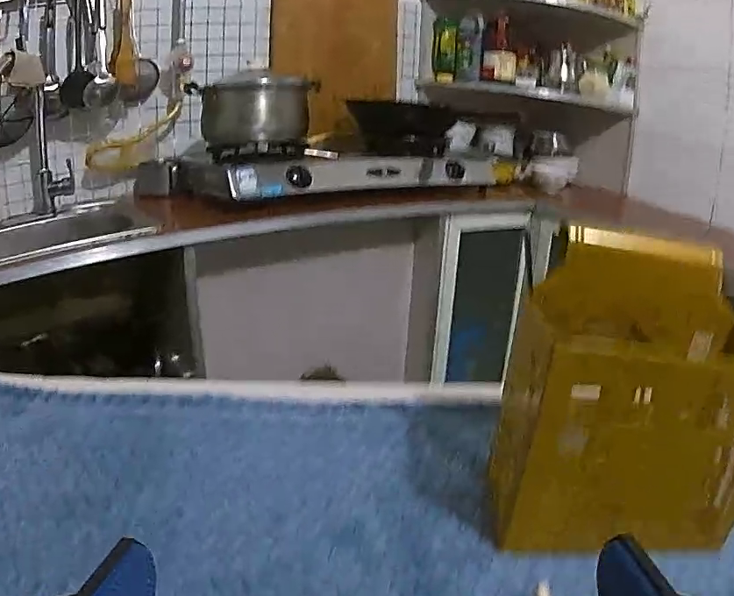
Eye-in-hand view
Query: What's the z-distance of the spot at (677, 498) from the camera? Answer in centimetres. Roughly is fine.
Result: 25 cm
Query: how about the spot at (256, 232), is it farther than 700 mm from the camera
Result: yes
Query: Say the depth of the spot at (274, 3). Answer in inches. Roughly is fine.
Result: 55 in
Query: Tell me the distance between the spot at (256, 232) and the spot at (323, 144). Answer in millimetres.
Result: 640 mm
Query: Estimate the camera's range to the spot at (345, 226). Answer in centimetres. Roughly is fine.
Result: 117 cm
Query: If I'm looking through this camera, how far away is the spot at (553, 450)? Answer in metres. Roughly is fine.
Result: 0.24 m
